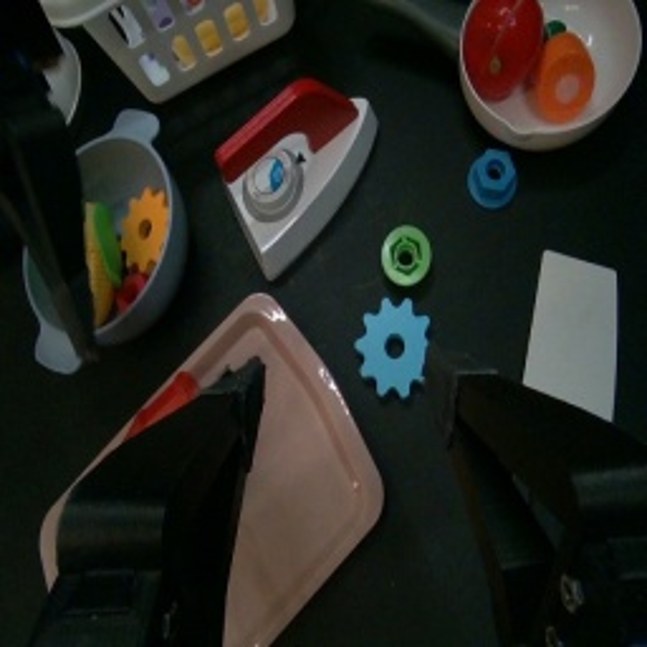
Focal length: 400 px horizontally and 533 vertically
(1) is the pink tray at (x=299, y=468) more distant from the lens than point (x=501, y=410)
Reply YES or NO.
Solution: YES.
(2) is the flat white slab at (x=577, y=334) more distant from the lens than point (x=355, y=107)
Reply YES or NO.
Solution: NO.
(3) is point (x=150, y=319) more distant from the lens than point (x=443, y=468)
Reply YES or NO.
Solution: YES.
